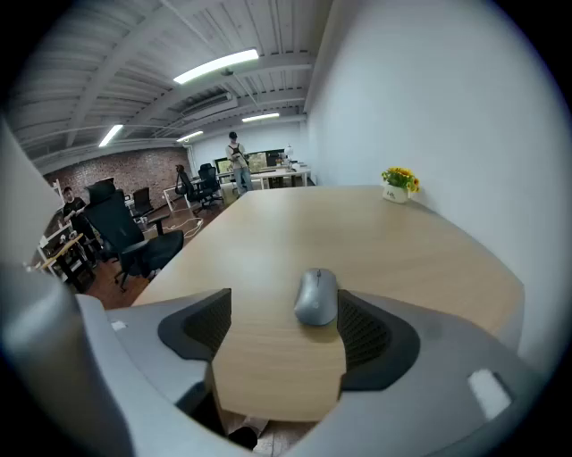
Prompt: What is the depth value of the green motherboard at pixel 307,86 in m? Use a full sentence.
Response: I can't see the green motherboard here.

